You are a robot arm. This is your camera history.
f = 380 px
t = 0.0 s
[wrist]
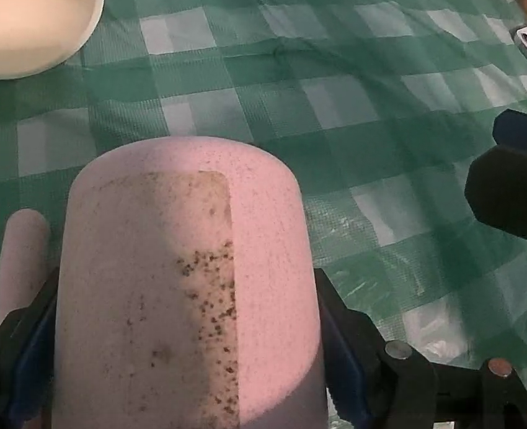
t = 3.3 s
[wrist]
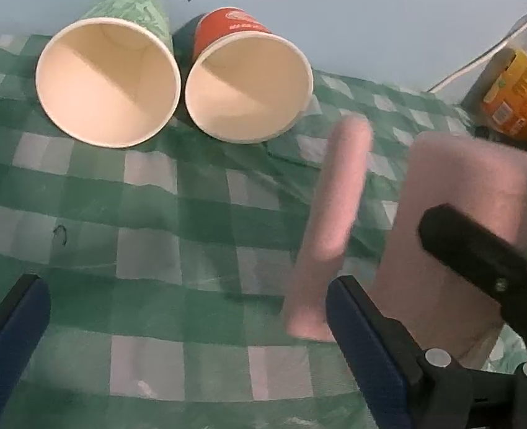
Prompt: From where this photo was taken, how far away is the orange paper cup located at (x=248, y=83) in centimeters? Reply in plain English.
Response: 30.1 cm from the camera.

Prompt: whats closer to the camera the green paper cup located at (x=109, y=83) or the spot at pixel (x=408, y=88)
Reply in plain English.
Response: Closer: the green paper cup located at (x=109, y=83)

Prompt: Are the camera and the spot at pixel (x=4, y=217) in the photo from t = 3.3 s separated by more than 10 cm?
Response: yep

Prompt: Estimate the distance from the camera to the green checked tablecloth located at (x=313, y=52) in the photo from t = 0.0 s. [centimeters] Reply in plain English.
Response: Looks like 19.1 cm.

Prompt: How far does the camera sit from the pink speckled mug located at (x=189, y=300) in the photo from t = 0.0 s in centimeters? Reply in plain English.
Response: 7.0 cm.

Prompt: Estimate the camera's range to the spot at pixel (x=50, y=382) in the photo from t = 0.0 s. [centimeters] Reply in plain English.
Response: The spot at pixel (x=50, y=382) in the photo from t = 0.0 s sits about 7.6 cm away.

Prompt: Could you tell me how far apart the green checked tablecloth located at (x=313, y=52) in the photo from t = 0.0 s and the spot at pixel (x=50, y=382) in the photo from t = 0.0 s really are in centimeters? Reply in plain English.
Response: approx 18.9 cm

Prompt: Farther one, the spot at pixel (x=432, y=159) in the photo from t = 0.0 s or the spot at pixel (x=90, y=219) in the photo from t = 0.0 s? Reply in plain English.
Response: The spot at pixel (x=432, y=159) in the photo from t = 0.0 s is more distant.

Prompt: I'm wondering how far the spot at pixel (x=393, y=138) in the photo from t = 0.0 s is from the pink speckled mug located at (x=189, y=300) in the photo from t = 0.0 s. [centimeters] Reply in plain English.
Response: ~14.7 cm

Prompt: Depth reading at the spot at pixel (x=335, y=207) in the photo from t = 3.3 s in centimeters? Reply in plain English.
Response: About 14.5 cm from the camera.

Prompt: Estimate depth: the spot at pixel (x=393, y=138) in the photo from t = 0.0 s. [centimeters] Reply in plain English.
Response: The depth is 18.2 cm.

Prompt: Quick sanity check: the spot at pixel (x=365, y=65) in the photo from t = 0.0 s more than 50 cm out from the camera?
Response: nope

